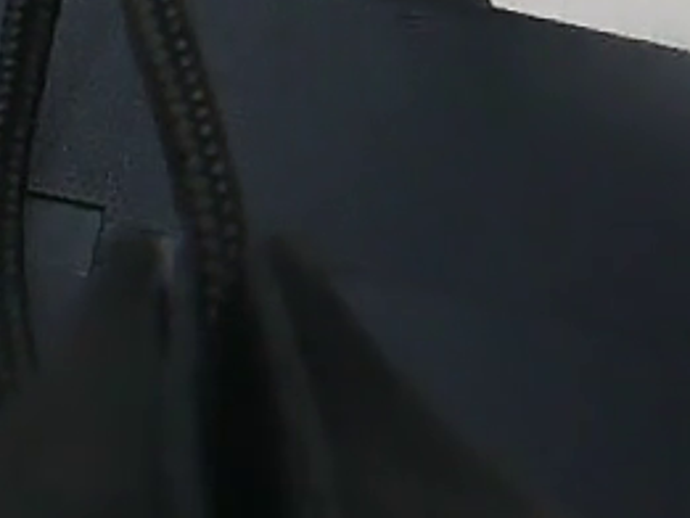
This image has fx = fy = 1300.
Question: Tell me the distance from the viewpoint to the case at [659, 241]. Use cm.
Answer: approximately 24.8 cm

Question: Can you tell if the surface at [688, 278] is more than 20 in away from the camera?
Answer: no

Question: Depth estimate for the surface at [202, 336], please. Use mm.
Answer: approximately 100 mm

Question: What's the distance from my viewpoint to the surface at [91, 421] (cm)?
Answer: approximately 8.4 cm

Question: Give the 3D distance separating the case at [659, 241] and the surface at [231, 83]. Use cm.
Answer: approximately 8.4 cm

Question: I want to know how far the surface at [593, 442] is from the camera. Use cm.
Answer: approximately 23.3 cm

